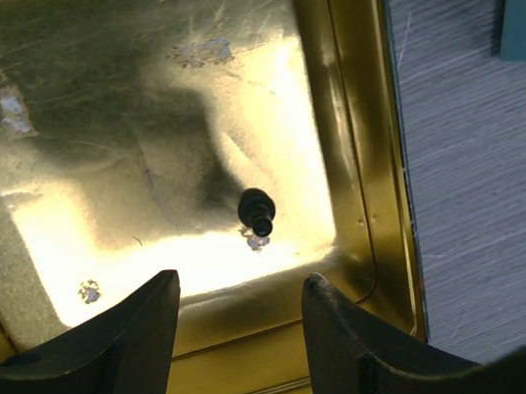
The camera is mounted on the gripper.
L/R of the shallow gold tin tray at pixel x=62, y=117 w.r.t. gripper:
left
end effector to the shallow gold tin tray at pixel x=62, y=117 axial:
5.3 cm
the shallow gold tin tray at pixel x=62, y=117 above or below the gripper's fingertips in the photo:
above
